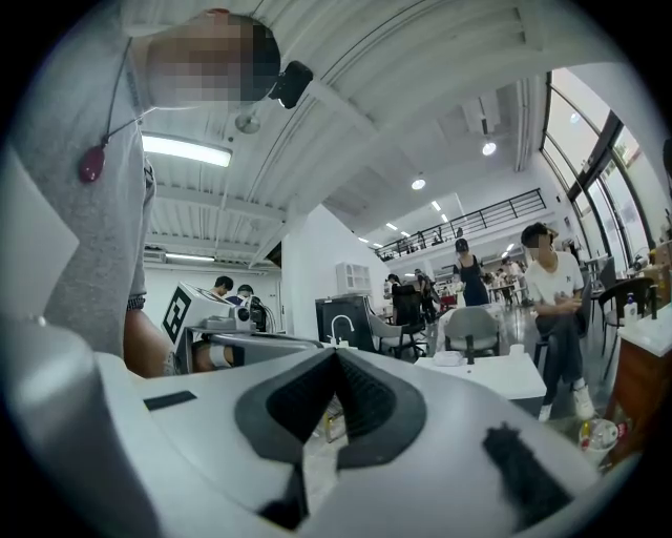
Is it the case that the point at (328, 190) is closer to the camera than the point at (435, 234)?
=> Yes.
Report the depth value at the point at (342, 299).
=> 1.88 m.
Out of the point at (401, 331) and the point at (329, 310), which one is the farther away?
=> The point at (329, 310).
